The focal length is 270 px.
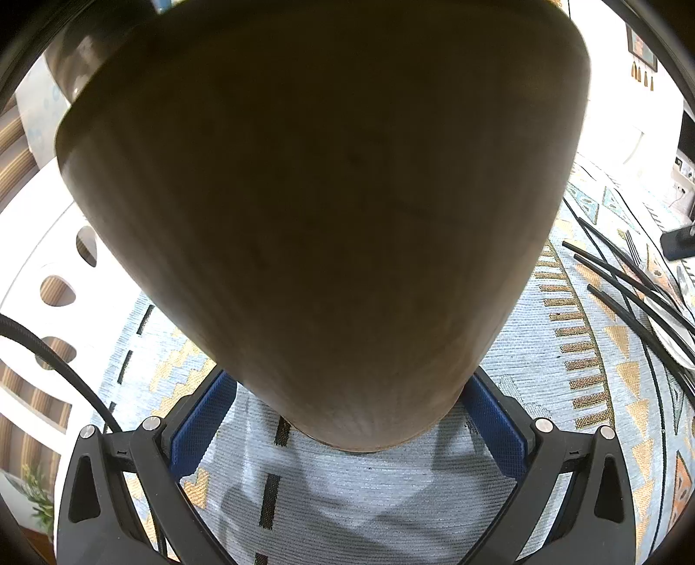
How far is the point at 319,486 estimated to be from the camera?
0.097 m

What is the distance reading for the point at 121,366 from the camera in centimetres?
14.7

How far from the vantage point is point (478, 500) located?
8.1cm

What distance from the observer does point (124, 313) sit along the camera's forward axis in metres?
0.187
